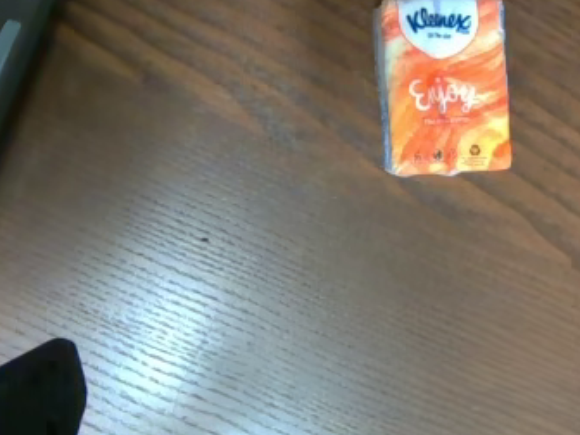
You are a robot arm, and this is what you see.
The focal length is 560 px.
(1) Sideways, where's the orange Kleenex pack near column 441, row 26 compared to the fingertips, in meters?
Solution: right by 0.036
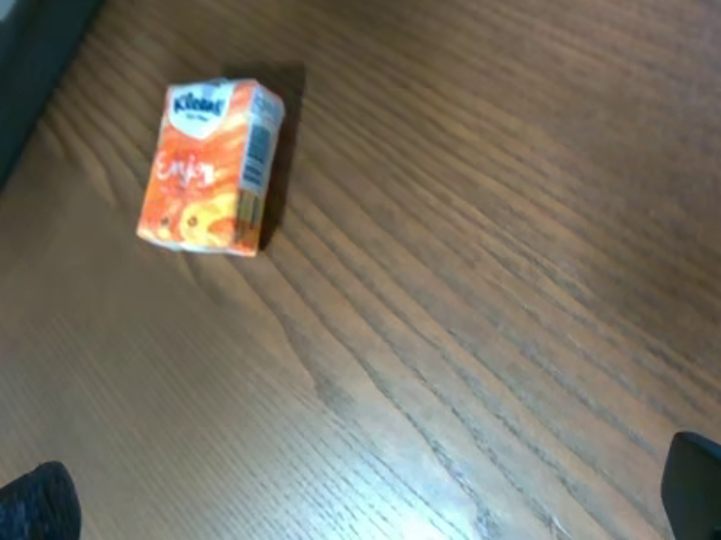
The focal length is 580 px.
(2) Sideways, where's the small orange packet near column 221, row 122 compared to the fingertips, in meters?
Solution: left by 0.059
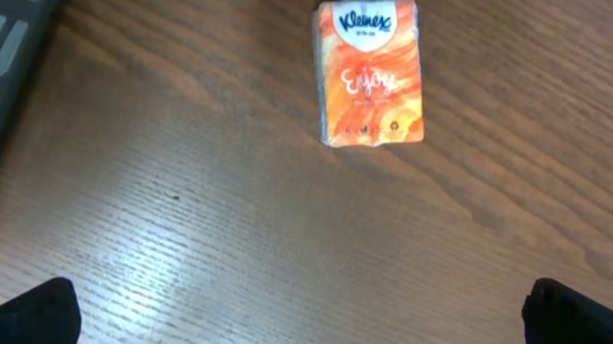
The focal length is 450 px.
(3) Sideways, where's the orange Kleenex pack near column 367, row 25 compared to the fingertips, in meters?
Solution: right by 0.036
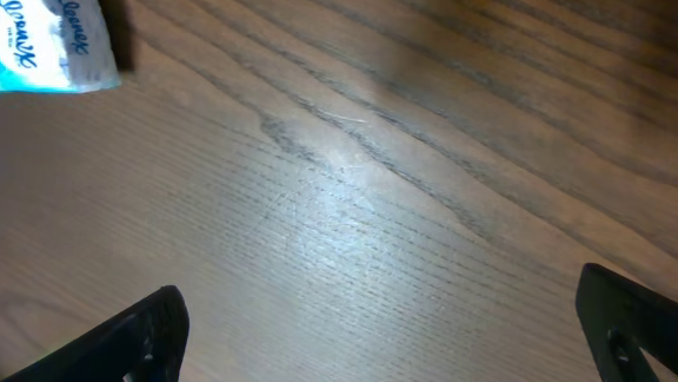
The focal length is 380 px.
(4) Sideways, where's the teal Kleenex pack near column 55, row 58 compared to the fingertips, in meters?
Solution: left by 0.119
